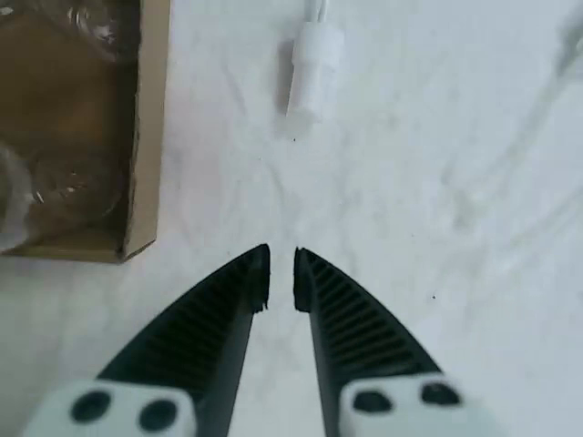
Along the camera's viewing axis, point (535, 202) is 22.5 cm out.
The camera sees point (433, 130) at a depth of 22.1 cm.
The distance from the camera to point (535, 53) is 22.8 cm.
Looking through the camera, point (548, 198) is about 22.6 cm away.
